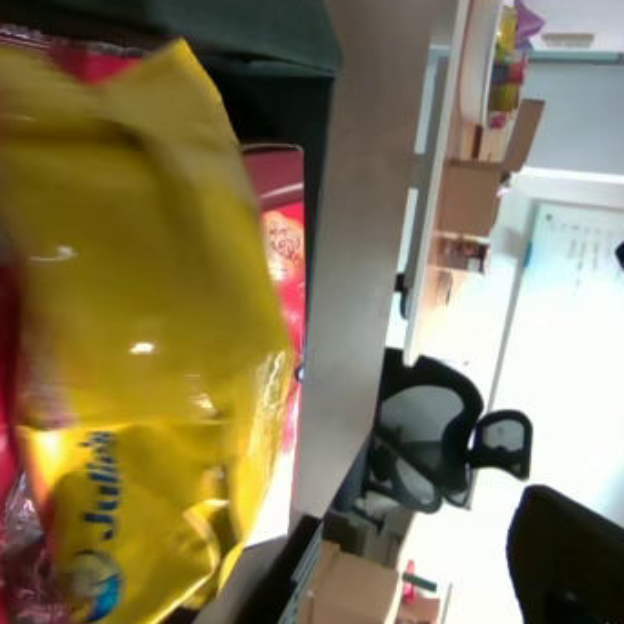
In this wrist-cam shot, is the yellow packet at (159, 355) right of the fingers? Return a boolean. false
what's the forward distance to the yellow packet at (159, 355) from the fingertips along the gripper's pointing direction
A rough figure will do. 3 centimetres
